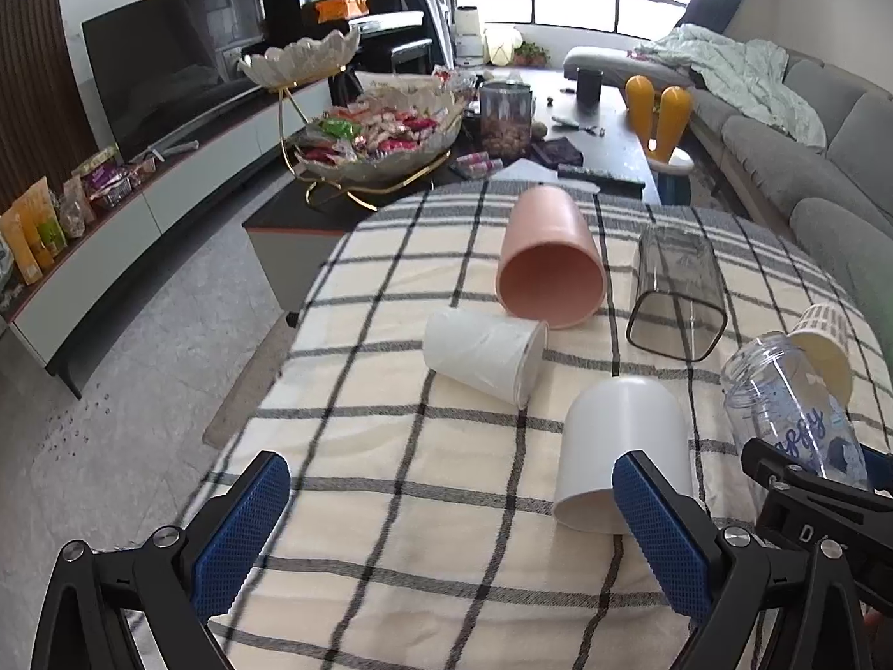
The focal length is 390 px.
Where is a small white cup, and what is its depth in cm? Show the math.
Position in the image: (488, 357)
Endpoints: (473, 388), (493, 310)
Size in the image = √((493 - 473)² + (388 - 310)²) = 81 px
Physical size ≈ 4.6 cm
Depth = focal length × physical size / size in the image = 390 × 4.6 / 81 = 22.1 cm
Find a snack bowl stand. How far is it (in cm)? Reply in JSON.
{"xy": [379, 140], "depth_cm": 54.5}
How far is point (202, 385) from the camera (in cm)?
87.2
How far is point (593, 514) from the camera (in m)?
0.159
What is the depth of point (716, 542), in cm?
6.1
